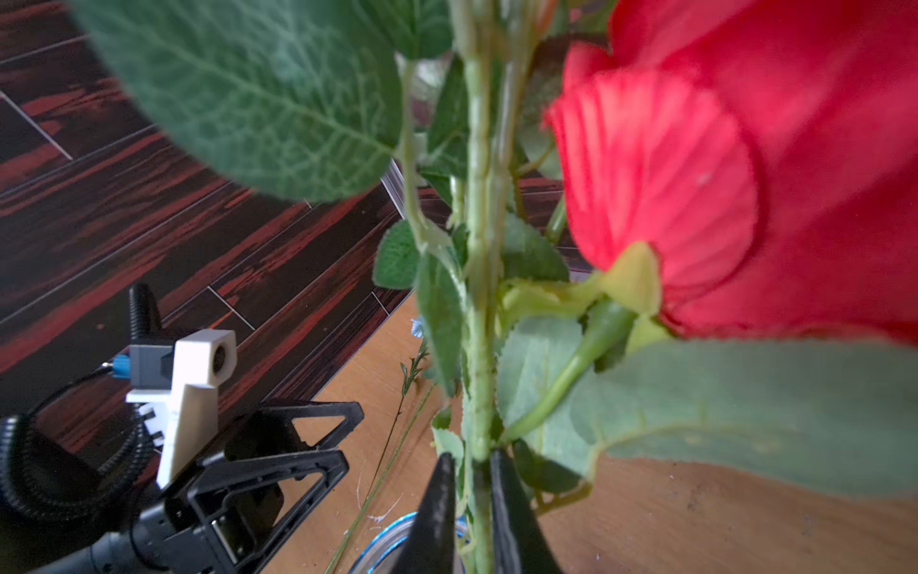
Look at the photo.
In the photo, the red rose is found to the right of the gripper.
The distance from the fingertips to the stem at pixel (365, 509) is 43.2 centimeters.
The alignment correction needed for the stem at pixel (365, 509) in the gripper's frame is 13.7 centimeters to the left and 35.9 centimeters down.
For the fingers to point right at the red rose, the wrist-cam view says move up.
